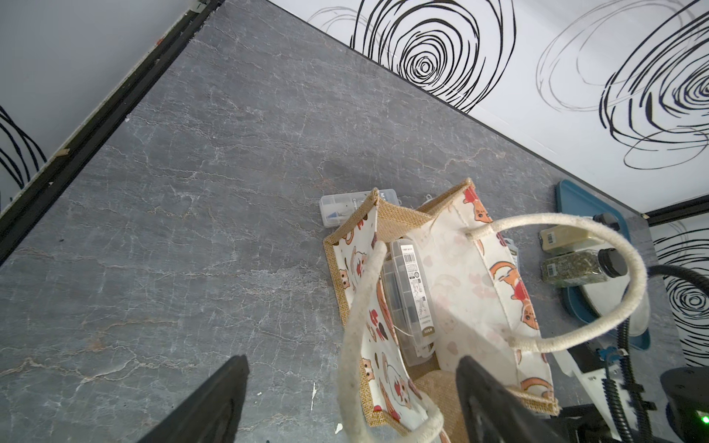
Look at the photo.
Input: Is the spot at pixel (x=456, y=285) at a shallower depth than the spot at pixel (x=173, y=417)?
Output: No
Input: Taking the spot at pixel (x=501, y=394) as the reference, how far behind it is the spot at pixel (x=162, y=29) in depth? Roughly is fine.
Output: Something like 34 cm.
Input: Depth reading at the spot at pixel (x=162, y=238)? Roughly is fine.
Output: Depth: 28 cm.
Input: Tell me how far into the scene the spot at pixel (x=184, y=208) sits, measured from the camera. Roughly is fine.
Output: 30 cm, roughly.
Input: Camera-to-spot at pixel (x=452, y=199) range? Roughly is fine.
Output: Approximately 27 cm.
Input: Checking: how far is the spot at pixel (x=173, y=417) from the spot at pixel (x=456, y=285)? Roughly is fine.
Output: Around 31 cm.
